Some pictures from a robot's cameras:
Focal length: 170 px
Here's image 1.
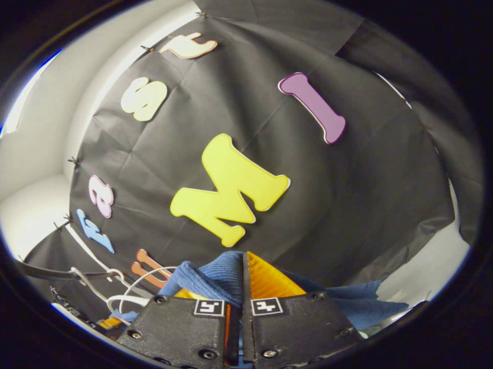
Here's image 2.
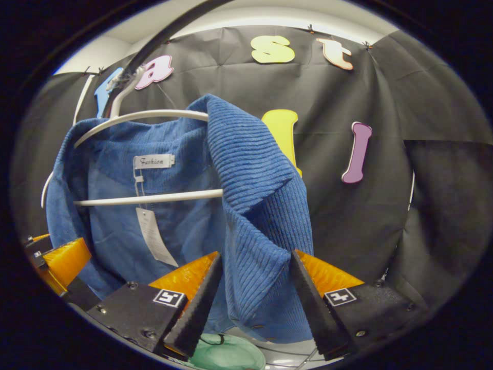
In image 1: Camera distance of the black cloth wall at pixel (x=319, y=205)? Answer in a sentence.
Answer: The camera is 52.4 centimeters from the black cloth wall at pixel (x=319, y=205).
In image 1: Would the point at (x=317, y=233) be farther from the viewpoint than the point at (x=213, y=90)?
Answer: Yep
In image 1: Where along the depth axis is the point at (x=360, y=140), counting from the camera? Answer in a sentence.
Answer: I'd say 47.3 centimeters.
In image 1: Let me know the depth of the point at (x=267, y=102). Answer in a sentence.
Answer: That's 46.5 centimeters.
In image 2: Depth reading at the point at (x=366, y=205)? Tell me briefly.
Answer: Maybe 62.5 centimeters.
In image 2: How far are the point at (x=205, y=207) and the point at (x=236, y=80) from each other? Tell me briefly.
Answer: approx 59.2 centimeters
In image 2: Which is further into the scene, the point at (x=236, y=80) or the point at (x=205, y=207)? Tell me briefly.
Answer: The point at (x=236, y=80).
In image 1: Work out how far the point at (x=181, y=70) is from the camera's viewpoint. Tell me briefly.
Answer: Maybe 46.2 centimeters.
